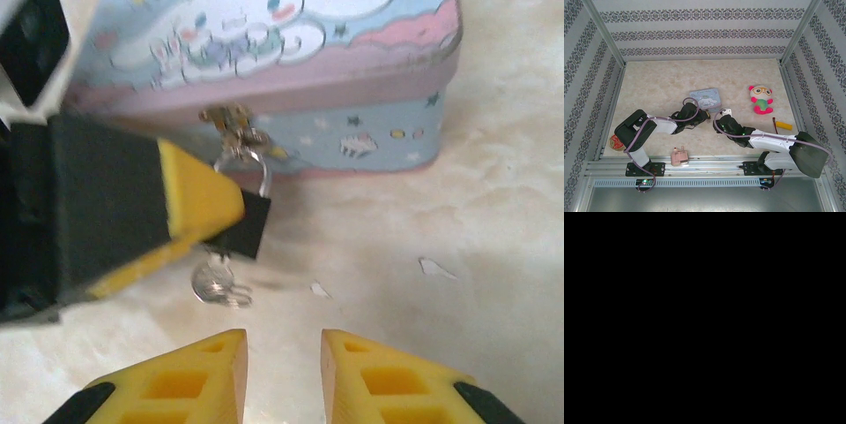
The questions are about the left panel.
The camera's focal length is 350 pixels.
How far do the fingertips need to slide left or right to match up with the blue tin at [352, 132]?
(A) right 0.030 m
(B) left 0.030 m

A

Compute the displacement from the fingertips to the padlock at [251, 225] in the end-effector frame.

left 0.013 m / up 0.005 m / forward 0.061 m

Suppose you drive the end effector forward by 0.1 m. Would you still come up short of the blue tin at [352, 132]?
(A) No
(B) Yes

A

